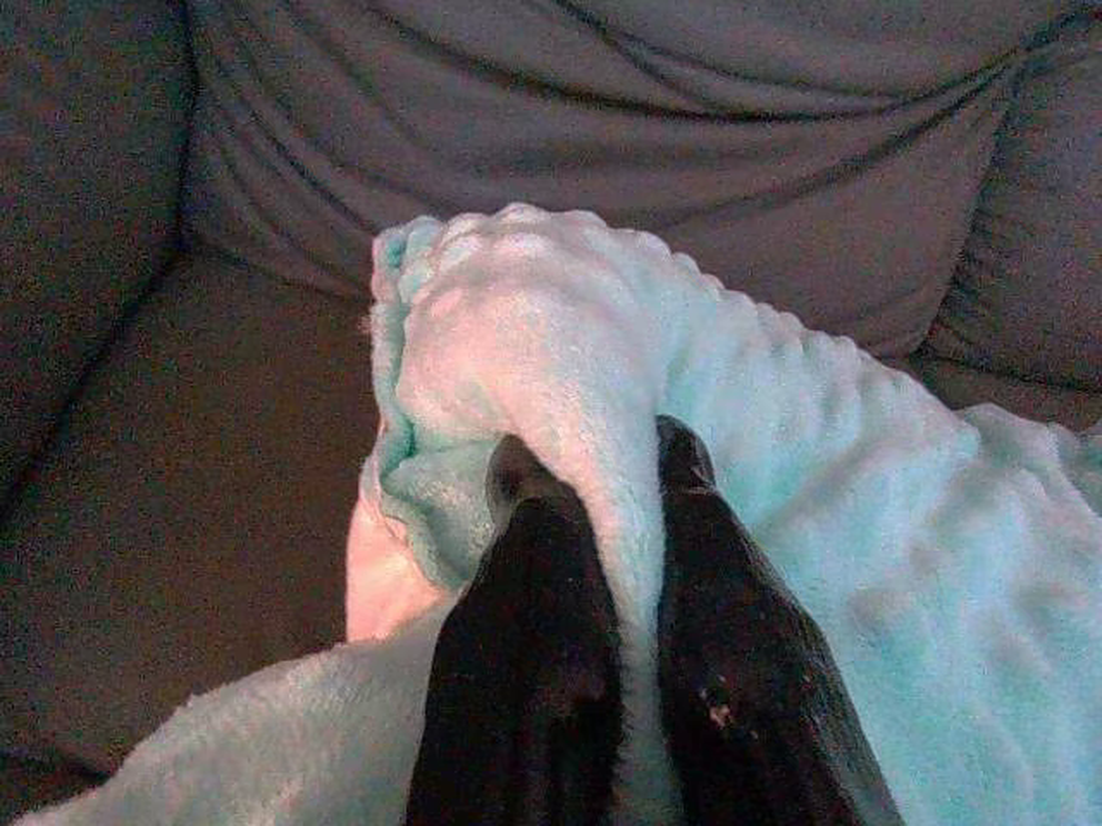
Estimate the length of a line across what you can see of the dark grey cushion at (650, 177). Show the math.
Real span ≈ 47.6 cm
Edge pixels: (188, 177), (980, 177)
Span in the image = 980 - 188 = 792 px
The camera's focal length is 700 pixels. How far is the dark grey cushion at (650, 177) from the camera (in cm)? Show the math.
Depth = focal length · real span / span in the image = 700 · 47.6 / 792 = 42.1 cm
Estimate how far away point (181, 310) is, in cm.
35.9
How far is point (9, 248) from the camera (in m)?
0.25
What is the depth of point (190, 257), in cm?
38.4
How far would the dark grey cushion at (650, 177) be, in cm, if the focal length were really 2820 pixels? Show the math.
Depth = focal length · real span / span in the image = 2820 · 47.6 / 792 = 169.5 cm
